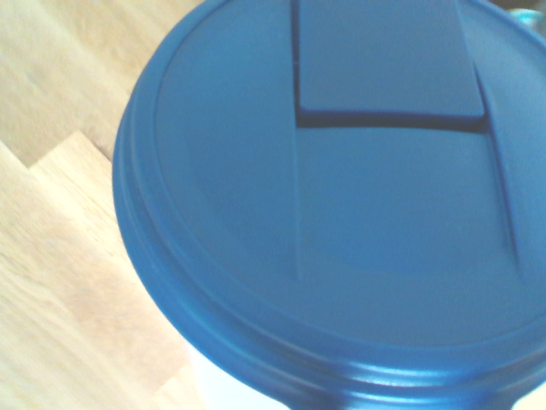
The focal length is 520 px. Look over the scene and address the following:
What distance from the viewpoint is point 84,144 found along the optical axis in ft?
1.368

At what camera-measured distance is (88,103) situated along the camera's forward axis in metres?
0.420

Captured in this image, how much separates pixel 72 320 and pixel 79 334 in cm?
1.2

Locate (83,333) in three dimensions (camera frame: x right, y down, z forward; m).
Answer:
(-0.149, 0.104, 0.406)

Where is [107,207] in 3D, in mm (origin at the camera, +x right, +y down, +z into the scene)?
(-134, 6, 415)

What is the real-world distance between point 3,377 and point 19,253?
0.094 m

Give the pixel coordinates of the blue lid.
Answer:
(341, 222)

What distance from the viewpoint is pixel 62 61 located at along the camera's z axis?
0.419 m

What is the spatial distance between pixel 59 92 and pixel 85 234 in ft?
0.378

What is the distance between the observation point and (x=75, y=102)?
418mm

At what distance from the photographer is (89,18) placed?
426 mm

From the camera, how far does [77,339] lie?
405 mm

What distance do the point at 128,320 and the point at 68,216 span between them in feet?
0.310

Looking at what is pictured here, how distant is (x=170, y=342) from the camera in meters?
0.415

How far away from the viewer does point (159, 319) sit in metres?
0.415
